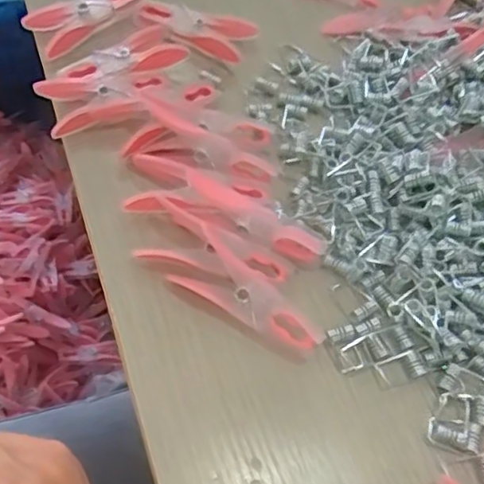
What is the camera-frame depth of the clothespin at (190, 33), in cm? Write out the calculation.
Edges: (144, 2), (253, 37)
Real size parallel to the image plane ≈ 7.4 cm
Apparent size = sqrt((253 - 144)^2 + (37 - 2)^2) = 114 px
Focal length ≈ 610 px
Depth = focal length * real size / apparent size = 610 * 7.4 / 114 = 39.6 cm
